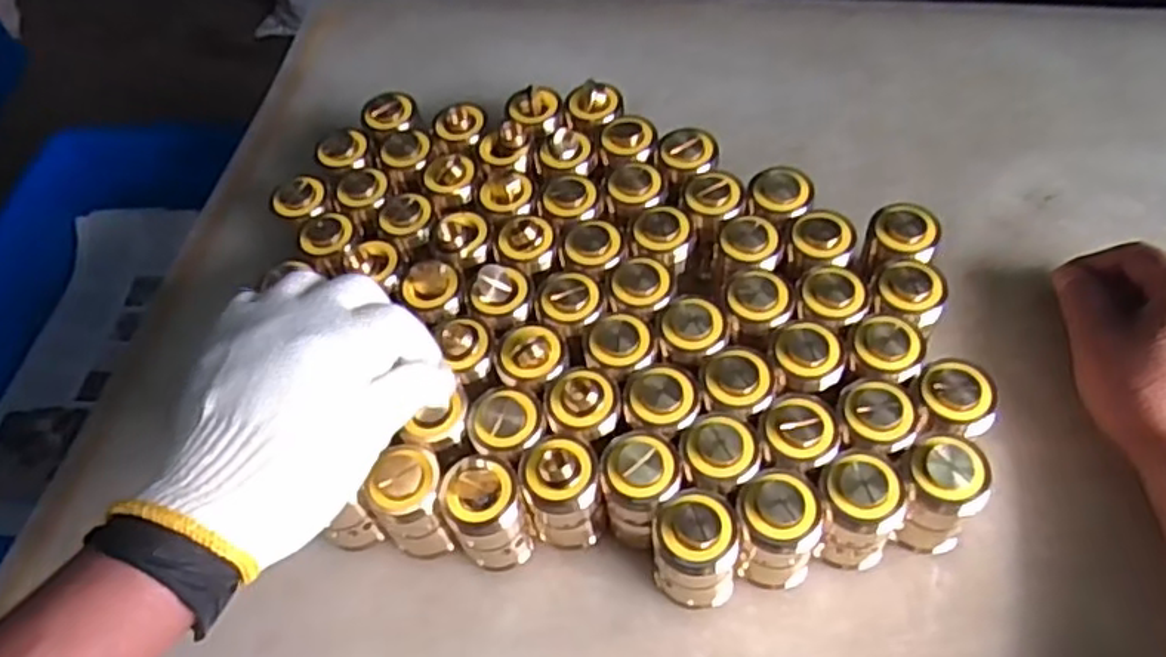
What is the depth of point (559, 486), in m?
0.40
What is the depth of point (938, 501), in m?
0.39
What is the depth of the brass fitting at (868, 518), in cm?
40.3
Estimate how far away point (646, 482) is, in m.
0.40
